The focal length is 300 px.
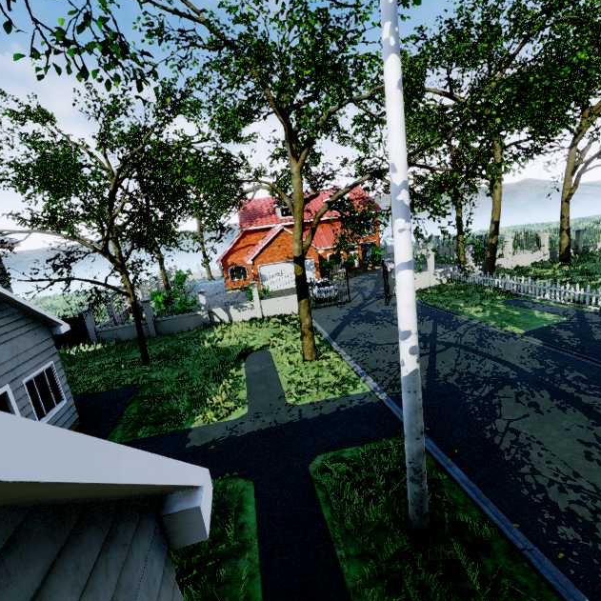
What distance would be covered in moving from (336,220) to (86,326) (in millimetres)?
25201

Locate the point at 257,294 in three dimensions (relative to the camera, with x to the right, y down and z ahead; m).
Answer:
(-2.78, -0.37, 19.74)

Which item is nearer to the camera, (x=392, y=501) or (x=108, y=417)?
(x=392, y=501)

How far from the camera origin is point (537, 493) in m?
5.72

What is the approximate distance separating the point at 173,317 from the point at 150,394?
8504 millimetres

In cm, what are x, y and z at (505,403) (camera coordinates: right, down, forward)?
(563, 283, 840)

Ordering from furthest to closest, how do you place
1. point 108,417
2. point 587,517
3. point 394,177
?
point 108,417, point 587,517, point 394,177

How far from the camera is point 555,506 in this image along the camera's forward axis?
17.9ft

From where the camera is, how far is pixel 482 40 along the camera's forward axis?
16167mm

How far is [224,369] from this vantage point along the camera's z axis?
491 inches

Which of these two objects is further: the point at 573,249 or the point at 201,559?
the point at 573,249

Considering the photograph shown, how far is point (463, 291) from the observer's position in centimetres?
1991

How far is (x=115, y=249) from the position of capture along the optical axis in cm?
2255

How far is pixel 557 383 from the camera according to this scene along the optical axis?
29.5 feet

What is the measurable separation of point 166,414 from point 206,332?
8.61 metres

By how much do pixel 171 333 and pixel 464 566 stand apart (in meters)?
18.1

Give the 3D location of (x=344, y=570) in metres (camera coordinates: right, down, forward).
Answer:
(0.69, 4.23, 4.79)

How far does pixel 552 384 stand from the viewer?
8963 mm

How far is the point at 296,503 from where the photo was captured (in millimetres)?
6061

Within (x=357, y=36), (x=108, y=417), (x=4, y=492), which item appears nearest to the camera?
(x=4, y=492)

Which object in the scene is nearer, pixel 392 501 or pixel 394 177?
pixel 394 177

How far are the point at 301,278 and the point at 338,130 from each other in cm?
1232

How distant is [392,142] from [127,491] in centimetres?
431
